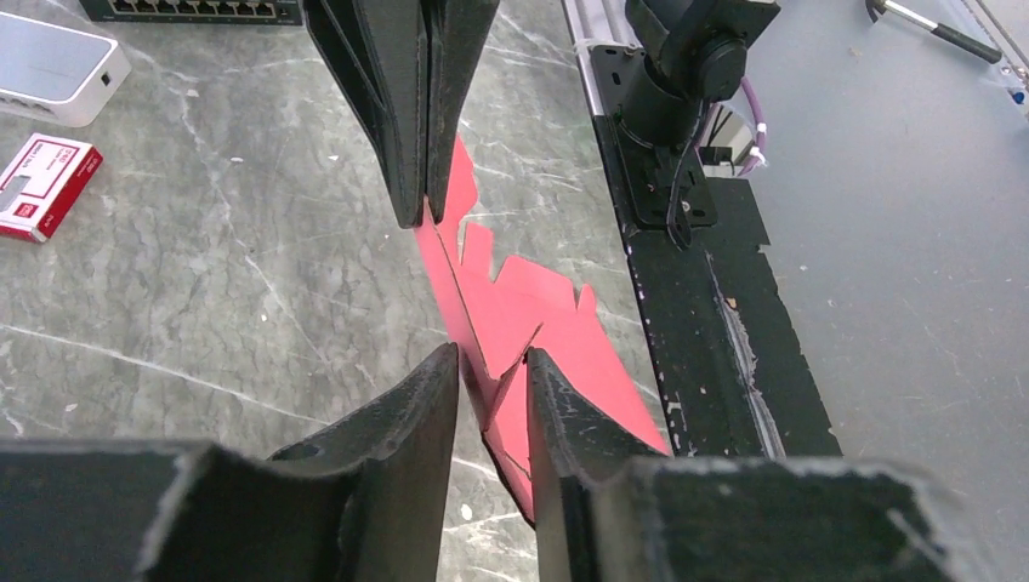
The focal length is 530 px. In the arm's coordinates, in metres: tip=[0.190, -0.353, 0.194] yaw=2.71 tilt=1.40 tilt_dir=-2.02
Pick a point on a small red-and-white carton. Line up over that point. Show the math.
Small red-and-white carton: pixel (55, 164)
Spot straight below the gripper: (490, 359)
Offset right in the picture ≈ -0.273 m
Offset up in the picture ≈ 0.175 m
Picture right, in the arm's axes = (cos(yaw), sin(yaw)) = (cos(2.71), sin(2.71)) = (-0.908, 0.418)
Picture up, in the arm's axes = (-sin(yaw), cos(yaw)) = (-0.418, -0.908)
Move = offset right * picture right + offset up * picture up = -0.273 * (-0.908, 0.418) + 0.175 * (-0.418, -0.908) = (0.175, -0.273) m
Target = tip + move = (0.190, -0.353) + (0.175, -0.273) = (0.365, -0.626) m
Distance to move = sqrt(0.175^2 + (-0.273)^2) = 0.324 m
Lined up already (within 0.02 m)? 0.324 >= 0.02, so no
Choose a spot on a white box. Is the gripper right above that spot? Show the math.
White box: pixel (66, 67)
Spot straight below the gripper: (490, 359)
Offset right in the picture ≈ -0.293 m
Offset up in the picture ≈ 0.253 m
Picture right, in the arm's axes = (cos(yaw), sin(yaw)) = (cos(2.71), sin(2.71)) = (-0.908, 0.418)
Picture up, in the arm's axes = (-sin(yaw), cos(yaw)) = (-0.418, -0.908)
Move = offset right * picture right + offset up * picture up = -0.293 * (-0.908, 0.418) + 0.253 * (-0.418, -0.908) = (0.160, -0.352) m
Target = tip + move = (0.190, -0.353) + (0.160, -0.352) = (0.350, -0.705) m
Distance to move = sqrt(0.160^2 + (-0.352)^2) = 0.387 m
Lined up (within 0.02 m)? 0.387 >= 0.02, so no
